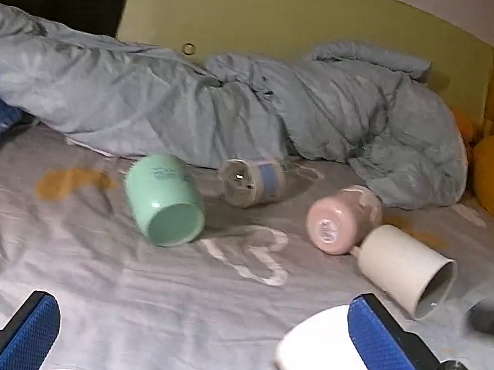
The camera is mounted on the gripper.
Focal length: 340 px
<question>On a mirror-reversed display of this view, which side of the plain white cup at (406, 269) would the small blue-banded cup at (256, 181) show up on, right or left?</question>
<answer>Right</answer>
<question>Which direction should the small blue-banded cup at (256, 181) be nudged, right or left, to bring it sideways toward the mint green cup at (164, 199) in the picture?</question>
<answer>Left</answer>
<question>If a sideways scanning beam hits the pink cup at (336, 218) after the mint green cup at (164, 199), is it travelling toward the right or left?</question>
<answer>Right</answer>
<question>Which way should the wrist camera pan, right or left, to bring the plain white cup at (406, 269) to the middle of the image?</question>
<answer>Right</answer>
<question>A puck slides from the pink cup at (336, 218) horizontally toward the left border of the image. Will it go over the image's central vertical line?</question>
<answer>Yes</answer>
